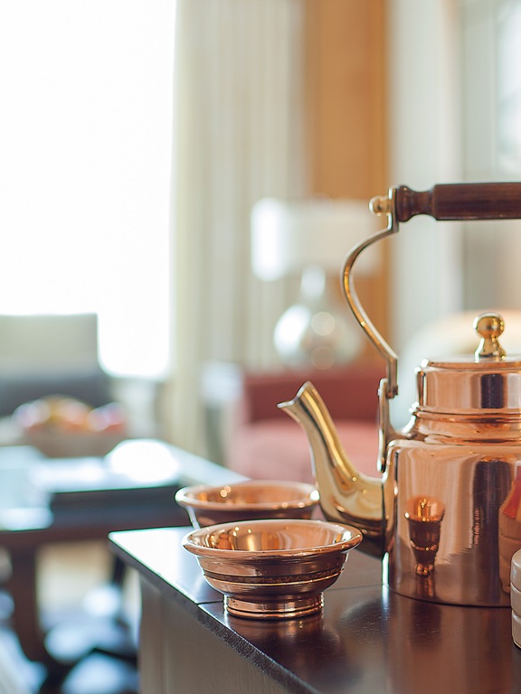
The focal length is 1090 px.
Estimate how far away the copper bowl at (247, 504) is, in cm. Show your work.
Edges: (178, 504), (318, 492)
Physical size ~ 13.0 cm
Size in the image = sqrt((318 - 178)**2 + (504 - 492)**2) = 141 px
Distance = focal length * physical size / size in the image = 1090 * 13.0 / 141 = 100.5 cm
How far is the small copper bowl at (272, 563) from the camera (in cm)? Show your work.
Edges: (182, 541), (361, 541)
Physical size ~ 12.8 cm
Size in the image = 361 - 182 = 179 px
Distance = focal length * physical size / size in the image = 1090 * 12.8 / 179 = 77.9 cm
